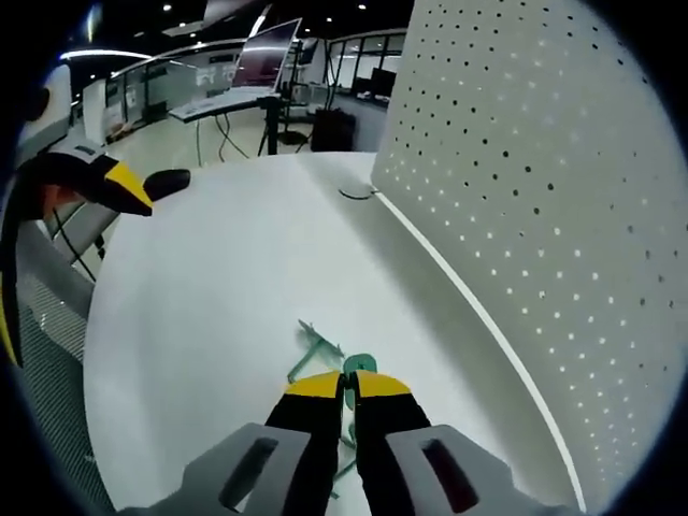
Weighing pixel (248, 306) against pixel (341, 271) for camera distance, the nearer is pixel (248, 306).
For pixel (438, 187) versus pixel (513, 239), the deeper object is pixel (438, 187).
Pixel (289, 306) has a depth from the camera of 189 mm.
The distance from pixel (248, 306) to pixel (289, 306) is 36 mm.
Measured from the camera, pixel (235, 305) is 178 mm away.
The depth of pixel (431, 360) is 174 mm.
